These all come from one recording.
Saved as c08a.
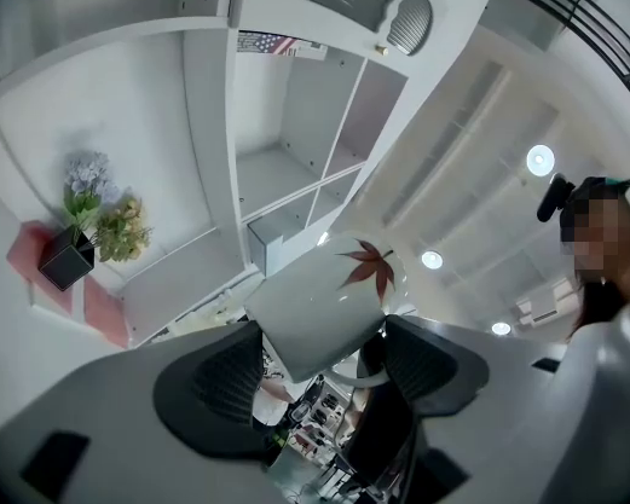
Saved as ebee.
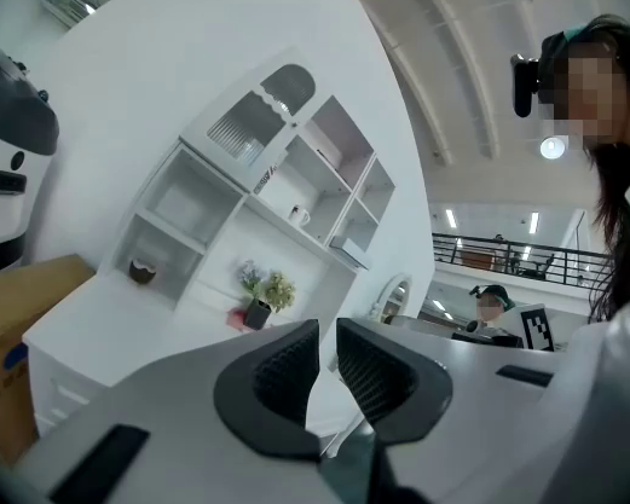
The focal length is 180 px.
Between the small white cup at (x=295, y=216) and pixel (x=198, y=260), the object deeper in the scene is the small white cup at (x=295, y=216).
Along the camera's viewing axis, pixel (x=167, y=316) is 0.64 m out.
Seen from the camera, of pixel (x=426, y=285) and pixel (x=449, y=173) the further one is pixel (x=449, y=173).
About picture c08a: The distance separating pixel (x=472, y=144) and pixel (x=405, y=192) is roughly 2.33 m.
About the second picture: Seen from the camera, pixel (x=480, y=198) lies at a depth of 4.61 m.
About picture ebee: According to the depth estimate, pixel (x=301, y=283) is 1.11 m from the camera.
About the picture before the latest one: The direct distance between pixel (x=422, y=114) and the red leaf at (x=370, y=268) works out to 5.44 m.
